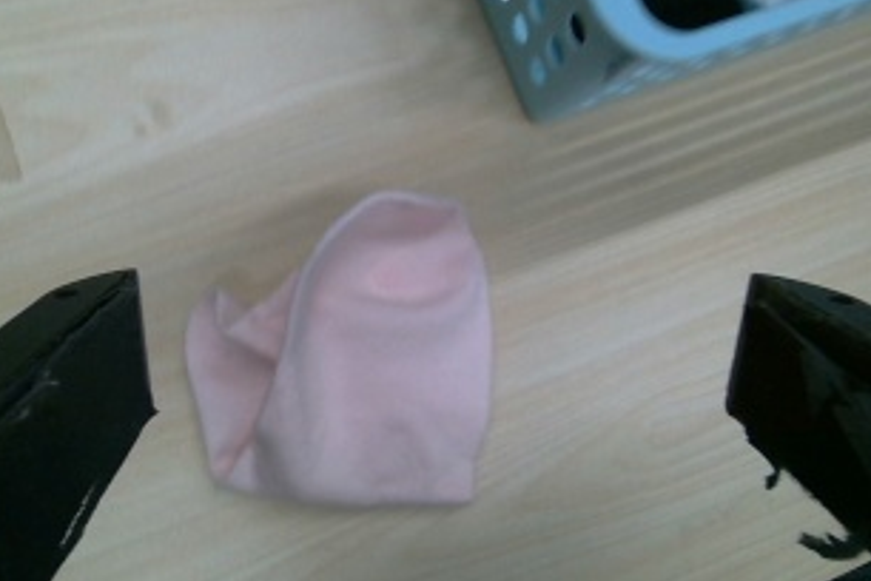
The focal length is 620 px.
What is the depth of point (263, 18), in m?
0.21
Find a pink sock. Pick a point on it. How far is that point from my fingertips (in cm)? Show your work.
Where the fingertips would meet: pixel (437, 297), depth ≈ 11.2 cm
Pink sock: pixel (354, 354), depth ≈ 18.8 cm
Ahead = object depth - fingertip depth = 18.8 - 11.2 = 7.6 cm
Right of the fingertips ≈ -1.8 cm
Down from the fingertips ≈ 2.2 cm
Total distance = √(ahead² + right² + down²) = √(7.6² + (-1.8)² + 2.2²) = 8.1 cm
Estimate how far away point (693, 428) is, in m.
0.22
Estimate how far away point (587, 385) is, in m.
0.22
